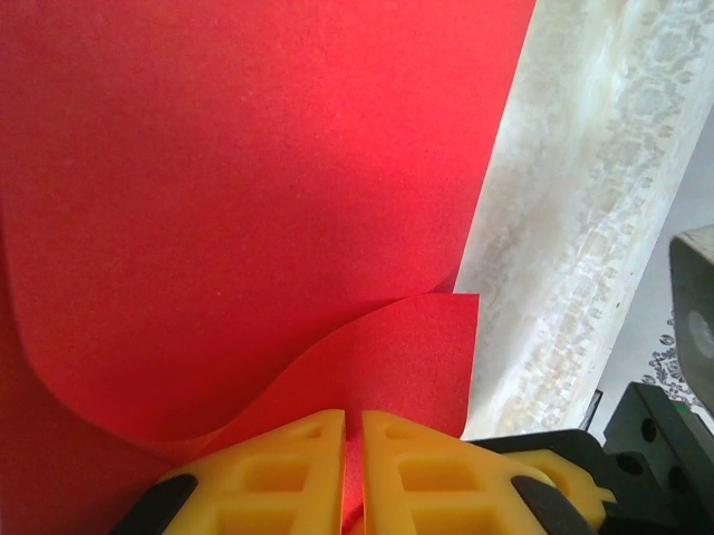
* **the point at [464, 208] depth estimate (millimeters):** 105
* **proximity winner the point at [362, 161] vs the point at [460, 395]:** point at [362, 161]
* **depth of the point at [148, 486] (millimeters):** 63
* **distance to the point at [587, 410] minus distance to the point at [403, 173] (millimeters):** 506
